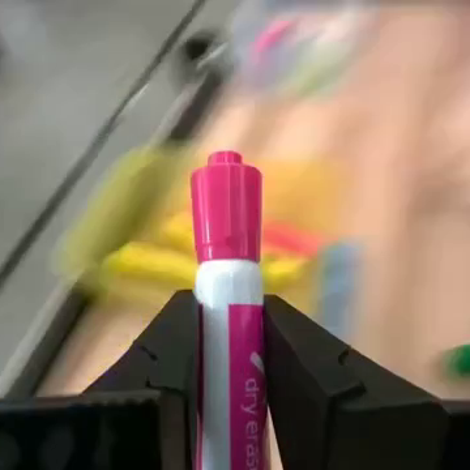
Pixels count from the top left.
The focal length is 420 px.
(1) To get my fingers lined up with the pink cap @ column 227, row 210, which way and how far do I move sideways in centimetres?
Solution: left by 0.3cm
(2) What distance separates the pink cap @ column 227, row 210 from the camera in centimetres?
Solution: 9.5cm
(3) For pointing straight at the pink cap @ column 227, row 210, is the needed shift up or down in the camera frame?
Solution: up
